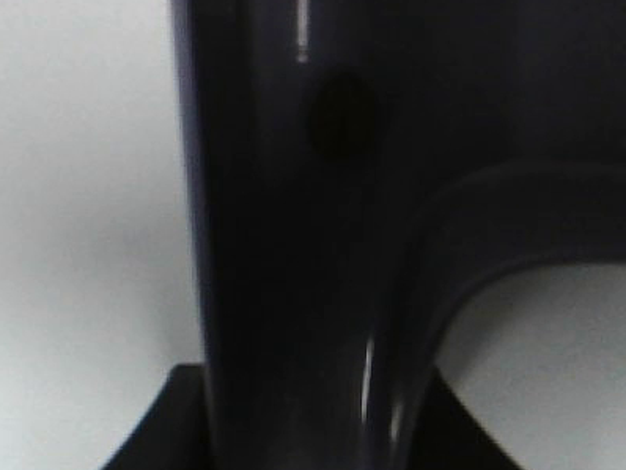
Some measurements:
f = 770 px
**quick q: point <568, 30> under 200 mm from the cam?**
Yes

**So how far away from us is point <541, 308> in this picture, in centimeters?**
12.3 cm

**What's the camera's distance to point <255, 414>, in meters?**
0.126 m

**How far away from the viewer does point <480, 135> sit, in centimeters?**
11.1 cm

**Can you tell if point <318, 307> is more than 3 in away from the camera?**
Yes

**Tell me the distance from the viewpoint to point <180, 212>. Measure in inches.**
4.7 in

